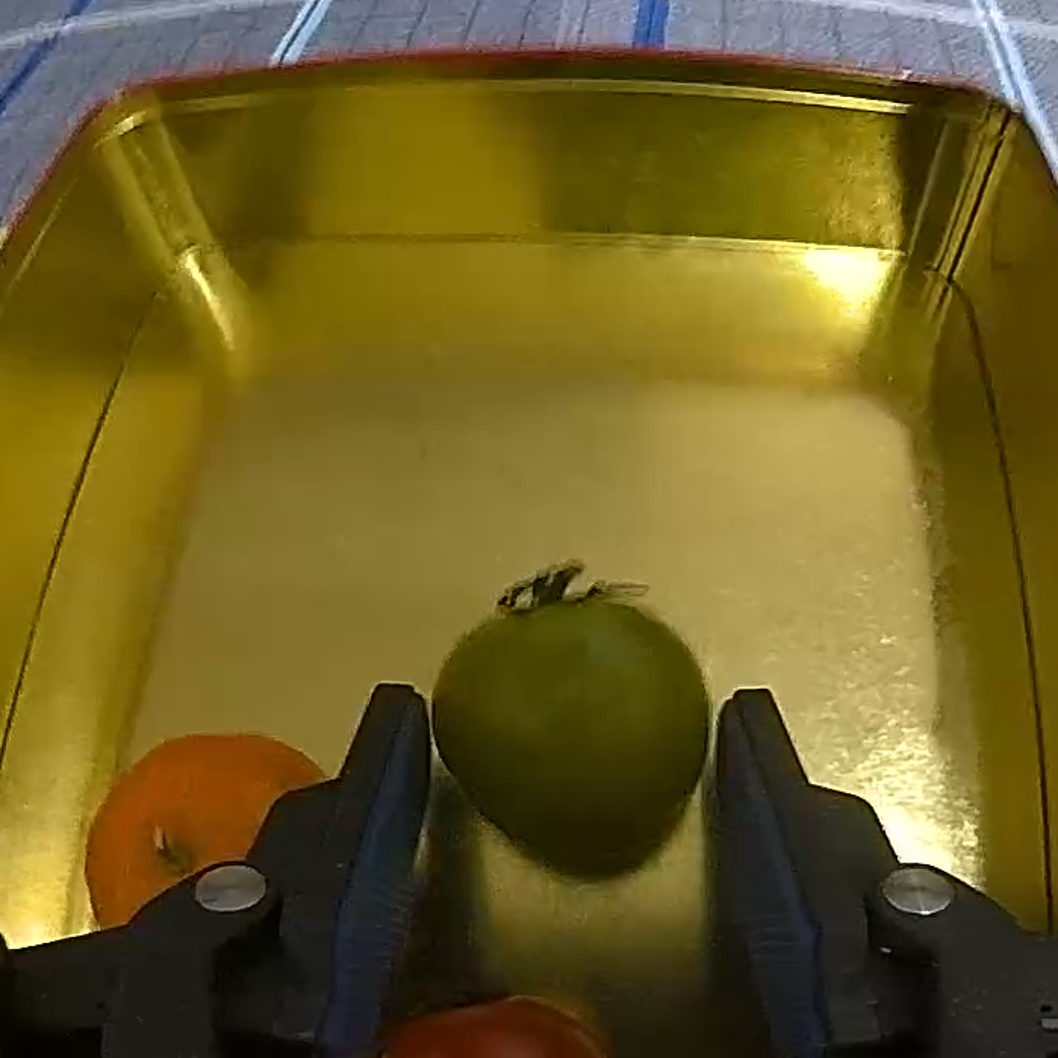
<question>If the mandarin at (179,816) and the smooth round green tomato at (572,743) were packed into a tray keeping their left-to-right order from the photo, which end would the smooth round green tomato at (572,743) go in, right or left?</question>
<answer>right</answer>
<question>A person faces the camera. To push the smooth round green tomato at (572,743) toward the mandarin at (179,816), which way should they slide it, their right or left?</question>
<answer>right</answer>
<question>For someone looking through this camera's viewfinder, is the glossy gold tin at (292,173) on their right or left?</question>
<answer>left</answer>
